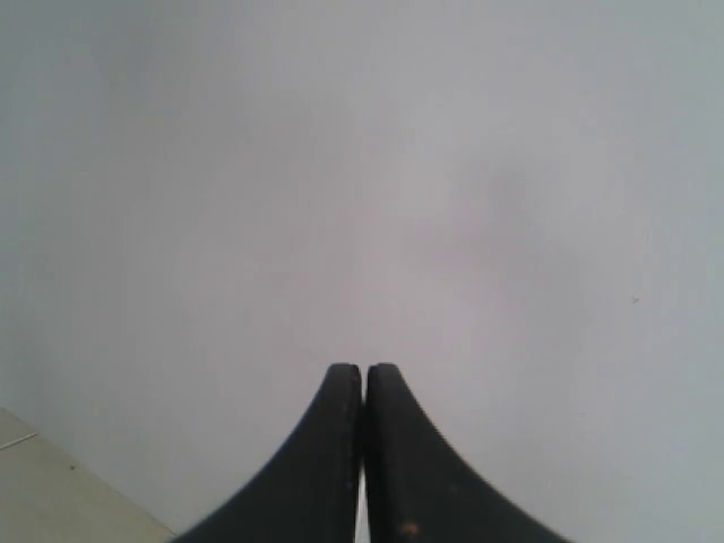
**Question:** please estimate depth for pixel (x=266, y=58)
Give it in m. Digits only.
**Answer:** 0.566

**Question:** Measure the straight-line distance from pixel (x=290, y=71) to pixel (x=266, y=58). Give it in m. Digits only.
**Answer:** 0.031

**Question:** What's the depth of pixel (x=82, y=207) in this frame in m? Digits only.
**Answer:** 0.768

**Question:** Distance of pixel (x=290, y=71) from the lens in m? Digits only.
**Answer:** 0.557

